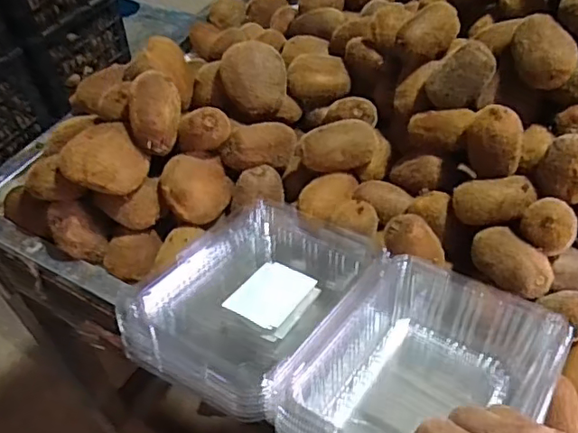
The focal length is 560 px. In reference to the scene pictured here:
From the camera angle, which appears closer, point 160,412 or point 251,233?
point 251,233

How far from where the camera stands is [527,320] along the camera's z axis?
38.5 centimetres

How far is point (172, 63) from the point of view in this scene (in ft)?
1.720

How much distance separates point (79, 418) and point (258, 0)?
2.887 feet

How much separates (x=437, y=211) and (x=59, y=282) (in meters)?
0.341

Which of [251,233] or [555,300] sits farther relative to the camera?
[251,233]

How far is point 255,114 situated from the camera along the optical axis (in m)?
0.531

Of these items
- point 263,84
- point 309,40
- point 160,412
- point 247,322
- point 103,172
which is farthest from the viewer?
point 160,412

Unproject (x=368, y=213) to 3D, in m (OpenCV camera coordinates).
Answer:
(0.066, -0.003, 0.466)

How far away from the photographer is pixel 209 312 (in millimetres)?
451

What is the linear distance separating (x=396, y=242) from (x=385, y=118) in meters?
0.158

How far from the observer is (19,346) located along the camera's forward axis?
1.259 metres

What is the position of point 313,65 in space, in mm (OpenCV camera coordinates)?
(24, -149, 550)

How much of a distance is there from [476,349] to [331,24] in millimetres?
387

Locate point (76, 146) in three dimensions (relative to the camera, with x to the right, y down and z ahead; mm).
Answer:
(-175, -58, 456)

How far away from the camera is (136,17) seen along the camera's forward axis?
6.250ft

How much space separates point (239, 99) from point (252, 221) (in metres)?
0.124

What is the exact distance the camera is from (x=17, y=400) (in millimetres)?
1194

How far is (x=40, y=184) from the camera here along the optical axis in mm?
470

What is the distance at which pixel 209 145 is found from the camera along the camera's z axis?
48.3cm

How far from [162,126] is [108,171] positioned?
0.192 ft

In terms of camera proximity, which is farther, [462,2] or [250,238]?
[462,2]

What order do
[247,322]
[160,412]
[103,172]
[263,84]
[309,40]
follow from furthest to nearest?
[160,412], [309,40], [263,84], [103,172], [247,322]
